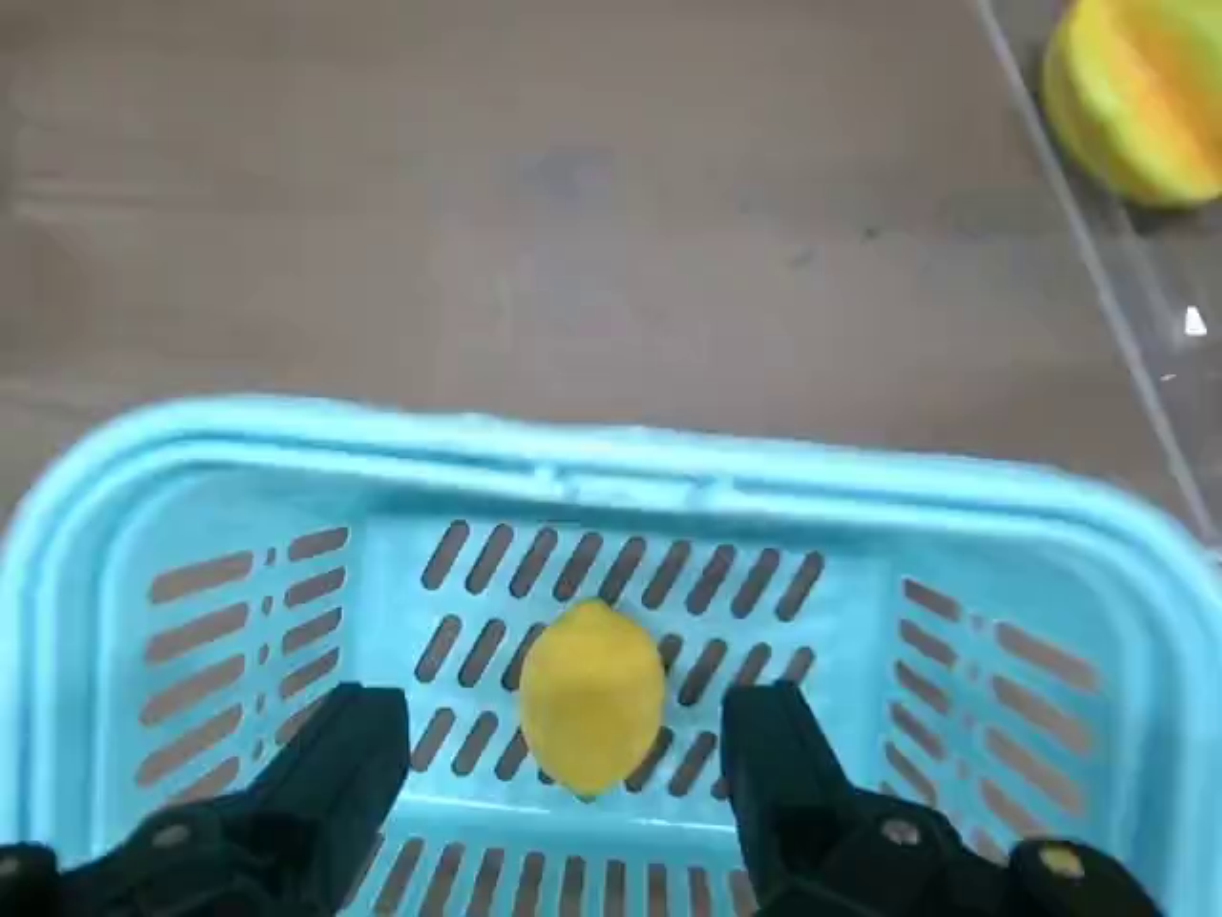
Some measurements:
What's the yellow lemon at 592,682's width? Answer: About 6.8cm.
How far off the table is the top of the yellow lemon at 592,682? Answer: About 5.5cm.
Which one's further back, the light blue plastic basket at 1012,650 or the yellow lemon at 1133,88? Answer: The yellow lemon.
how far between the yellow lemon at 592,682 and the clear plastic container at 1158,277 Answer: About 32.8cm.
